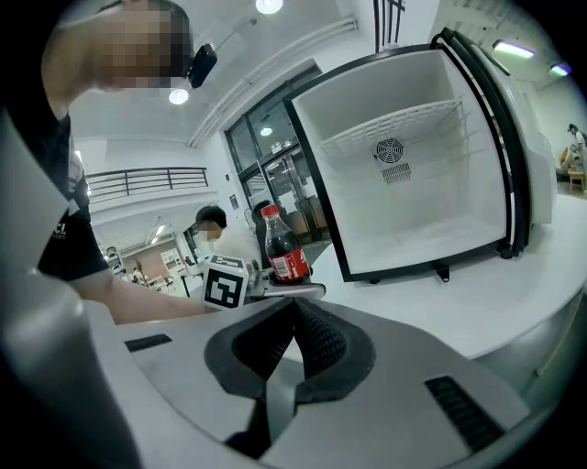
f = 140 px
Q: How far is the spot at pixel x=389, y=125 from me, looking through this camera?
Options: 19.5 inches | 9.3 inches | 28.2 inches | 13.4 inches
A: 9.3 inches
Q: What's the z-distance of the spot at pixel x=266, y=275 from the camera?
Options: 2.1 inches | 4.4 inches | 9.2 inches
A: 9.2 inches
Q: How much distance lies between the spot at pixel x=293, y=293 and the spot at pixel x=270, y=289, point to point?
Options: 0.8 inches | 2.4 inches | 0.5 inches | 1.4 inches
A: 1.4 inches
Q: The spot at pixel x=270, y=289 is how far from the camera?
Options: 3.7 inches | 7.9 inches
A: 7.9 inches
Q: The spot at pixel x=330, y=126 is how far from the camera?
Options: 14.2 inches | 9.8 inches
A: 14.2 inches
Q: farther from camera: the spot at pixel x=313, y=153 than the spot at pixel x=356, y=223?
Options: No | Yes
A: No
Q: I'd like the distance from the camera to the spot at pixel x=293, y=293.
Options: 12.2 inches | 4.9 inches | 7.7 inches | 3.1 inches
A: 7.7 inches
